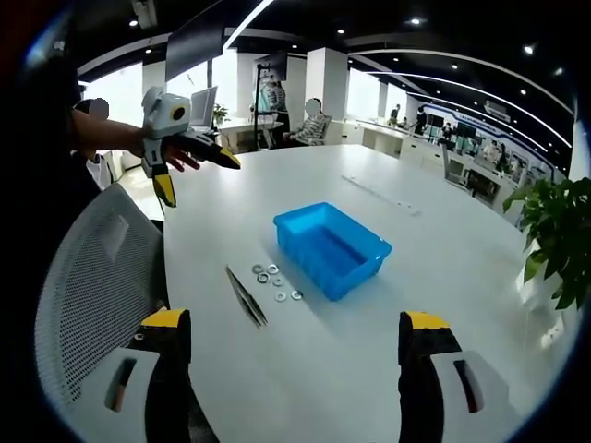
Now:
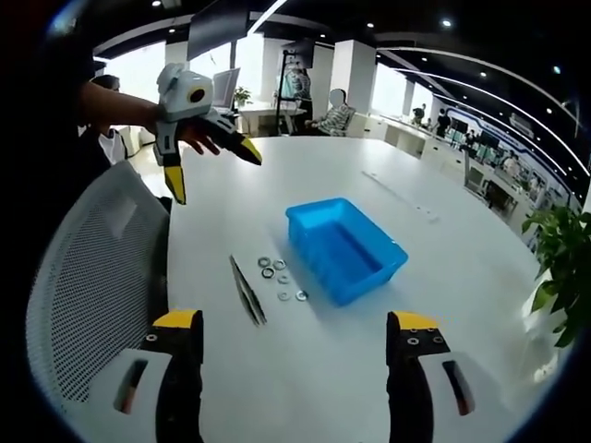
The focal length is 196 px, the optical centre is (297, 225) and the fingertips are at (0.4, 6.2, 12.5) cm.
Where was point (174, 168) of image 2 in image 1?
[163, 176]
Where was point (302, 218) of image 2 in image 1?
[289, 224]
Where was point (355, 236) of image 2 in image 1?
[341, 237]
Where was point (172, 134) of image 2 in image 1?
[158, 149]
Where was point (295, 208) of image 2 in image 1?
[282, 215]
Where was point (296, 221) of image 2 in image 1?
[284, 227]
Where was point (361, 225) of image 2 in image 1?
[346, 226]
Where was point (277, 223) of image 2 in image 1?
[266, 232]
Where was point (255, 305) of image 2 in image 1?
[255, 308]
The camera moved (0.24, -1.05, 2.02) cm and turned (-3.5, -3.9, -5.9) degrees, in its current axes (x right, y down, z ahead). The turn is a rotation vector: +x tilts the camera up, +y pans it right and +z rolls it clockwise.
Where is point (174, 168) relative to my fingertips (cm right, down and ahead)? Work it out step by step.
In image 1: (163, 176)
Lens distortion: too large to triangulate
Estimated depth ≈ 20.2 cm
Right of the camera ≈ -15.3 cm
Down from the camera ≈ -7.1 cm
Offset = (right, down, depth) - fingertips = (-15.3, -7.1, 20.2) - (0.4, 6.2, 12.5) = (-15.7, -13.3, 7.7) cm
If I closed now, would that point be between the fingertips? no
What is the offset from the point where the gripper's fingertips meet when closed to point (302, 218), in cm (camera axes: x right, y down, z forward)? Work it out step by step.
In image 1: (289, 224)
Lens distortion: small
With the camera's turn undone = (289, 224) rotated by (3.5, 3.9, 5.9) degrees = (303, 212)
Parallax in y = 212 - 218 = -6 px, too small to triangulate
Estimated depth ≈ 32.6 cm
Right of the camera = (x - centre x) × depth / focal length = (302 - 297) × 32.6 / 196 = 0.8 cm
Down from the camera = (y - centre y) × depth / focal length = (218 - 225) × 32.6 / 196 = -1.2 cm
Offset = (right, down, depth) - fingertips = (0.8, -1.2, 32.6) - (0.4, 6.2, 12.5) = (0.4, -7.4, 20.1) cm
If I closed now, would that point be between the fingertips? no
